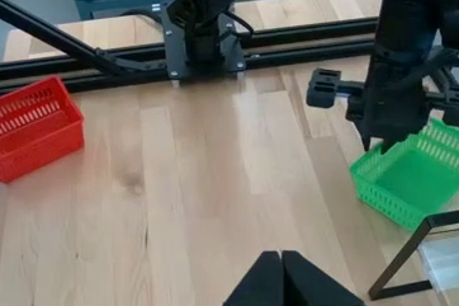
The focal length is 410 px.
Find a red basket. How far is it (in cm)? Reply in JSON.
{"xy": [22, 130], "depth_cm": 62.0}
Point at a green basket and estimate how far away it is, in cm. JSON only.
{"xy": [407, 179], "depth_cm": 56.6}
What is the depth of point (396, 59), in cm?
39.9
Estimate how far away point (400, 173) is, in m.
0.571
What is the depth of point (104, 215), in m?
0.550
